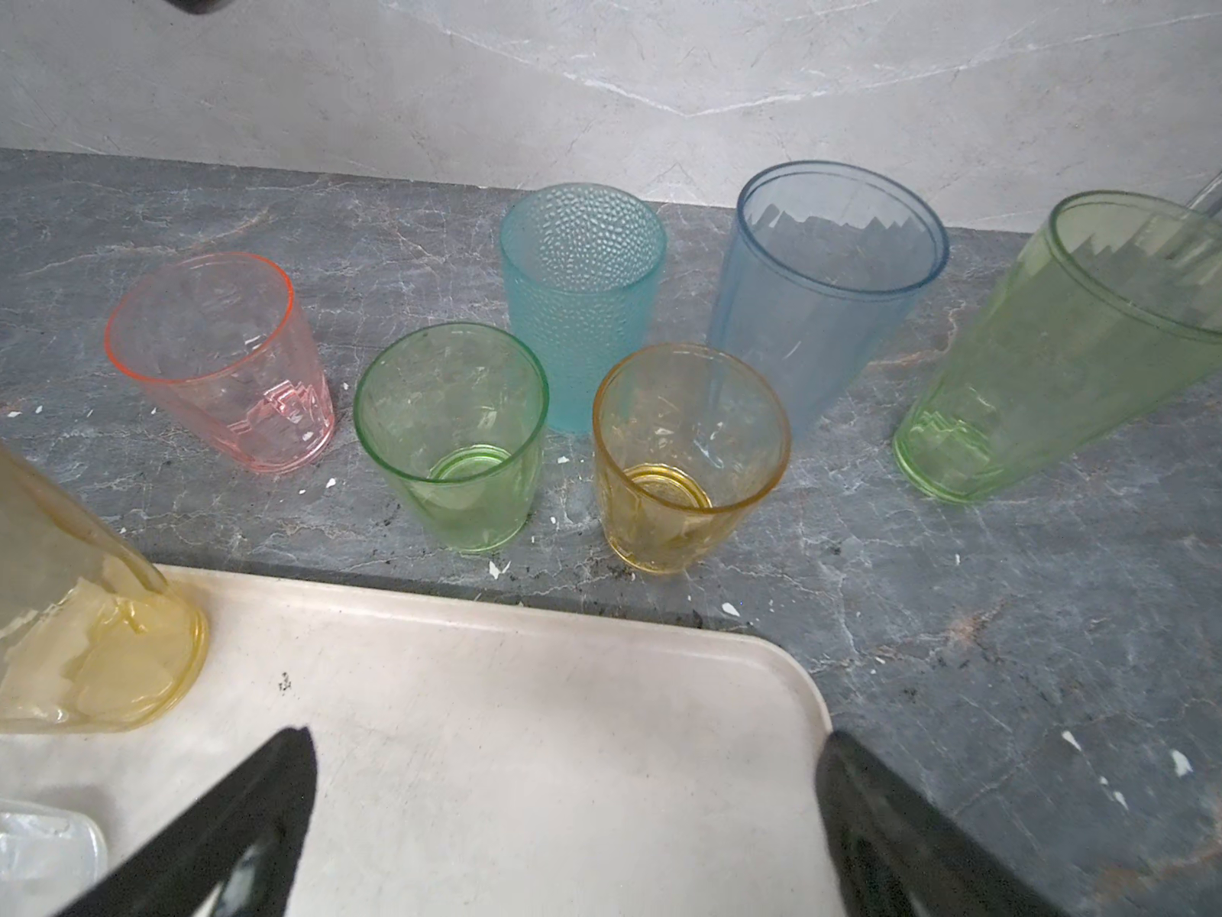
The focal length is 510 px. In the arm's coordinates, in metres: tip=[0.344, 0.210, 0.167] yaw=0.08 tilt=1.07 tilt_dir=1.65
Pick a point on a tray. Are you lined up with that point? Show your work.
Tray: pixel (559, 762)
Spot straight below the gripper: (566, 802)
Gap right in the picture ≈ -0.004 m
Gap up in the picture ≈ 0.014 m
Picture right, in the arm's axes = (cos(yaw), sin(yaw)) = (cos(0.08), sin(0.08)) = (0.997, 0.080)
Picture up, in the arm's axes = (-sin(yaw), cos(yaw)) = (-0.080, 0.997)
Move = gap right × picture right + gap up × picture up = -0.004 × (0.997, 0.080) + 0.014 × (-0.080, 0.997) = (-0.005, 0.014) m
Target = tip + move = (0.344, 0.210) + (-0.005, 0.014) = (0.339, 0.224) m
Length of the move = √((-0.005)² + 0.014²) = 0.015 m
Lined up (within 0.02 m)? 0.015 < 0.02, so yes
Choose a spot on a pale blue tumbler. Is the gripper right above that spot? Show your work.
Pale blue tumbler: pixel (574, 322)
Spot straight below the gripper: (566, 802)
Gap right in the picture ≈ 0.000 m
Gap up in the picture ≈ 0.170 m
Picture right, in the arm's axes = (cos(yaw), sin(yaw)) = (cos(0.08), sin(0.08)) = (0.997, 0.080)
Picture up, in the arm's axes = (-sin(yaw), cos(yaw)) = (-0.080, 0.997)
Move = gap right × picture right + gap up × picture up = 0.000 × (0.997, 0.080) + 0.170 × (-0.080, 0.997) = (-0.014, 0.169) m
Target = tip + move = (0.344, 0.210) + (-0.014, 0.169) = (0.330, 0.379) m
Length of the move = √((-0.014)² + 0.169²) = 0.170 m
Lined up (within 0.02 m)? 0.170 ≥ 0.02, so no
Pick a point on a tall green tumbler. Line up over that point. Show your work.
Tall green tumbler: pixel (1139, 262)
Spot straight below the gripper: (566, 802)
Gap right in the picture ≈ 0.253 m
Gap up in the picture ≈ 0.189 m
Picture right, in the arm's axes = (cos(yaw), sin(yaw)) = (cos(0.08), sin(0.08)) = (0.997, 0.080)
Picture up, in the arm's axes = (-sin(yaw), cos(yaw)) = (-0.080, 0.997)
Move = gap right × picture right + gap up × picture up = 0.253 × (0.997, 0.080) + 0.189 × (-0.080, 0.997) = (0.237, 0.209) m
Target = tip + move = (0.344, 0.210) + (0.237, 0.209) = (0.581, 0.419) m
Length of the move = √(0.237² + 0.209²) = 0.316 m
Lined up before moving (within 0.02 m)? 0.316 ≥ 0.02, so no
